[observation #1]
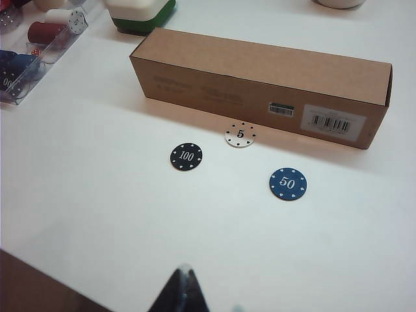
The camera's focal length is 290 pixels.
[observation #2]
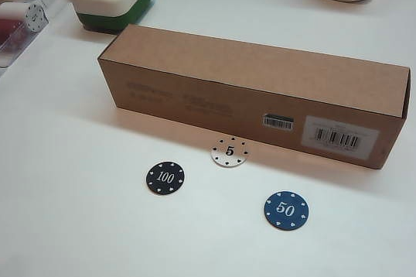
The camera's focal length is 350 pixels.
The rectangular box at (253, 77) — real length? 11.4 in
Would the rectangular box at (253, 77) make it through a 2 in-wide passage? no
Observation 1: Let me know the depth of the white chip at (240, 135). 14.1 in
